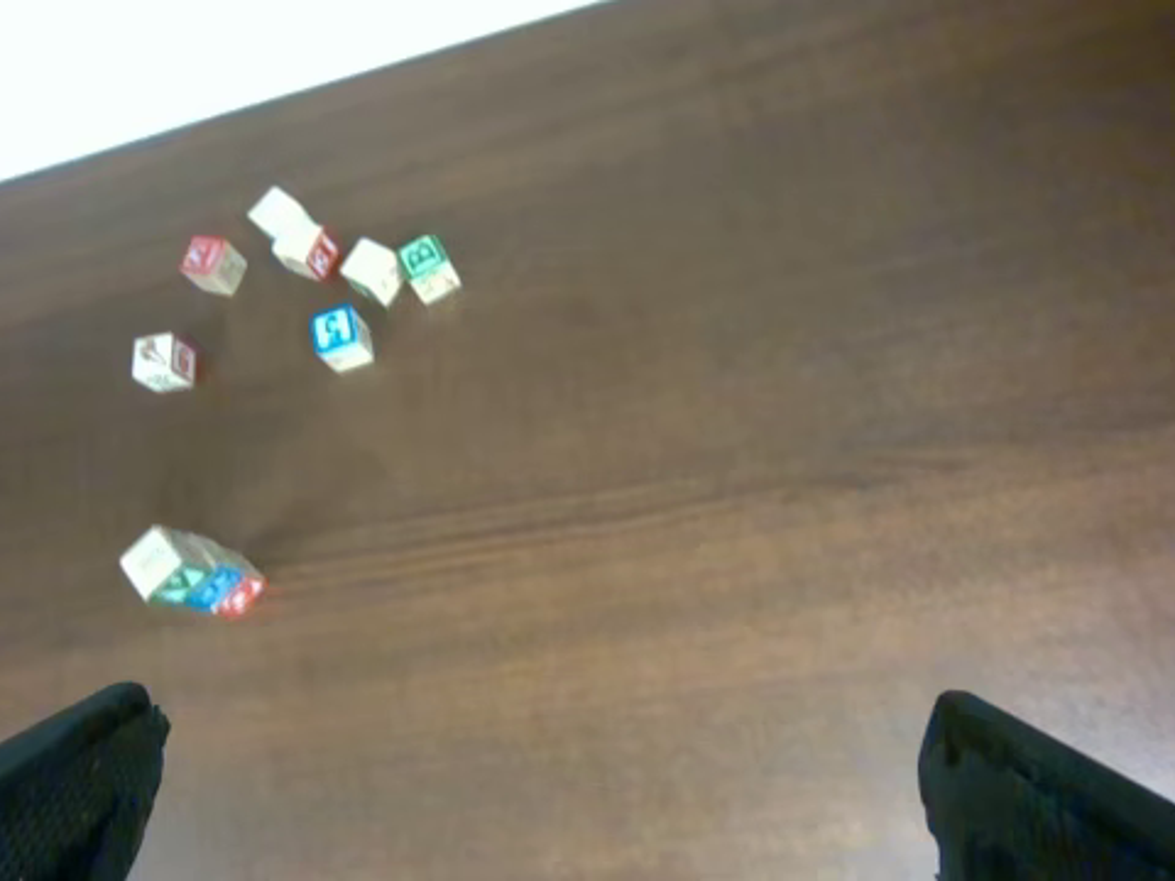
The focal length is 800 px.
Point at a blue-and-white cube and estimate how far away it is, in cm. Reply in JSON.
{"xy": [339, 331], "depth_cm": 53.4}
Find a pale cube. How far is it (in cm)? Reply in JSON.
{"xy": [165, 356], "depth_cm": 55.8}
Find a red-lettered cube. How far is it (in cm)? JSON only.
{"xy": [214, 265], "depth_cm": 58.0}
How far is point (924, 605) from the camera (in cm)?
43.4
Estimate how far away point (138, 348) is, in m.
0.56
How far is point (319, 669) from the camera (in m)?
0.49
